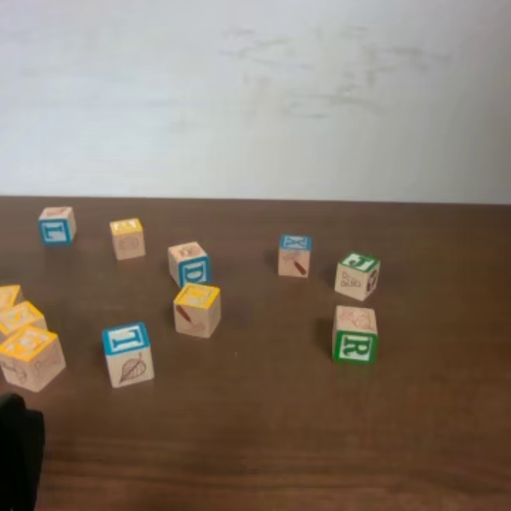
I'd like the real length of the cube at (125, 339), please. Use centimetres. Maybe 4.1 centimetres.
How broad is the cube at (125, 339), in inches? roughly 1.1 inches
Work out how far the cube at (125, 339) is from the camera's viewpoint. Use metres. 0.325 metres from the camera.
